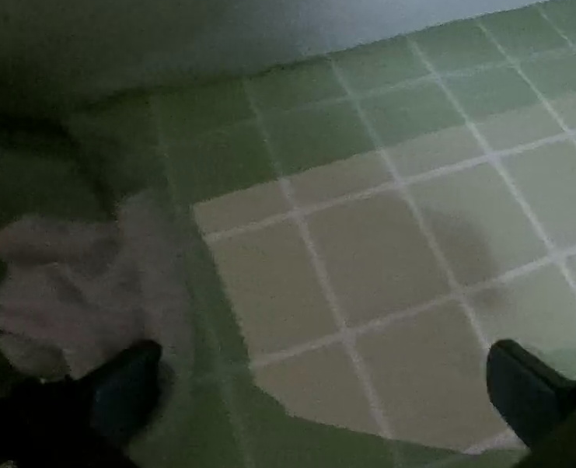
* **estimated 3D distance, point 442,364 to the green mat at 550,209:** 7 centimeters
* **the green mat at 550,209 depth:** 18 centimeters
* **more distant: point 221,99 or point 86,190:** Point 221,99
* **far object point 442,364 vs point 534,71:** Point 534,71
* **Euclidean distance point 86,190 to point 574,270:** 16 centimeters
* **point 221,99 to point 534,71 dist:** 13 centimeters
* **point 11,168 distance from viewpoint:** 18 centimeters
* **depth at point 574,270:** 17 centimeters
